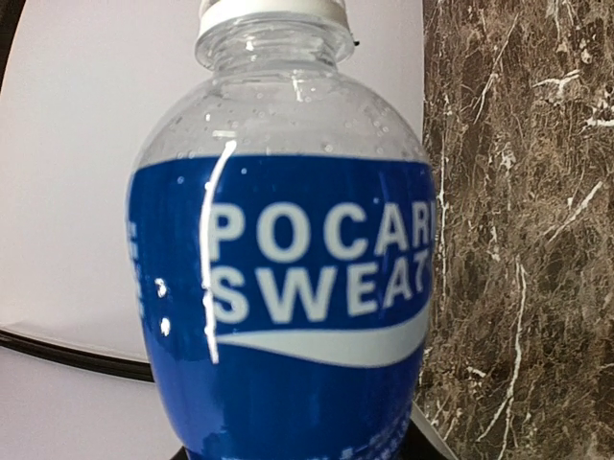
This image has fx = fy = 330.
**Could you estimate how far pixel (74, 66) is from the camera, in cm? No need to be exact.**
51 cm, roughly.

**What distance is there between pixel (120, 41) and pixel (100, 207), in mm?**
roughly 341 mm

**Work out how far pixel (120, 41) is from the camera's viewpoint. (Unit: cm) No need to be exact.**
52 cm.

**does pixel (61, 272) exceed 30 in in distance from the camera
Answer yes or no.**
No.

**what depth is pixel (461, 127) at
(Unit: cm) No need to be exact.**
Pixel (461, 127) sits about 43 cm away.

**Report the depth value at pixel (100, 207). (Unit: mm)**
It's about 554 mm away.

